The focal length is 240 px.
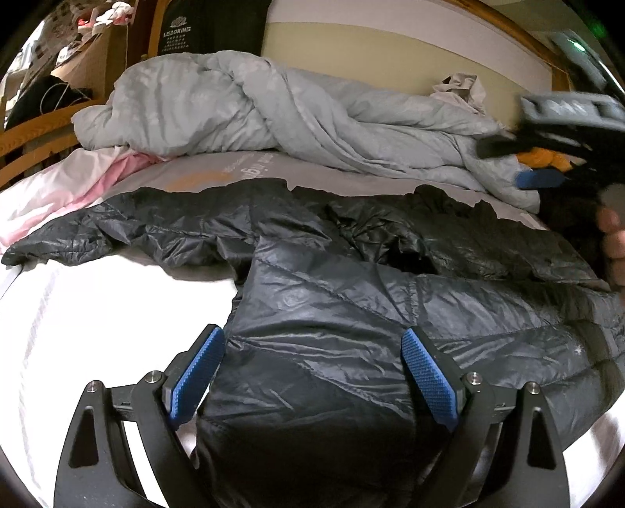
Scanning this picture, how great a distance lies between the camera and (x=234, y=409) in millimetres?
79

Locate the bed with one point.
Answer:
(78, 320)

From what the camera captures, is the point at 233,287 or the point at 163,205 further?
the point at 163,205

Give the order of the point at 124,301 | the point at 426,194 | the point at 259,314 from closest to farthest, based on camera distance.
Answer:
the point at 259,314, the point at 124,301, the point at 426,194

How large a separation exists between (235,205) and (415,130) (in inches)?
21.17

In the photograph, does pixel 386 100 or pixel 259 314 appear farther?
pixel 386 100

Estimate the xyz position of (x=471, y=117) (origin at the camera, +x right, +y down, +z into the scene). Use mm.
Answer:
(448, -401, 466)

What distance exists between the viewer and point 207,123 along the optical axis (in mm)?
470

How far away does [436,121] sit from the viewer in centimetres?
49.4

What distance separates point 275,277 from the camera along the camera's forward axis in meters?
0.13

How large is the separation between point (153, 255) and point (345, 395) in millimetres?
182

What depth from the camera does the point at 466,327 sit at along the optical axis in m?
0.11

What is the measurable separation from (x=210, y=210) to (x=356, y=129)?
378mm

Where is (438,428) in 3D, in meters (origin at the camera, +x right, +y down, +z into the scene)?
(0.054, 0.070, 0.072)

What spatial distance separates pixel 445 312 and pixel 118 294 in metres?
0.24

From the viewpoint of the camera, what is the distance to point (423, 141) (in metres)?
0.52

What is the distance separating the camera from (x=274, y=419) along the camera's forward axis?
3.06 inches

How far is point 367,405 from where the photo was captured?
8.5 cm
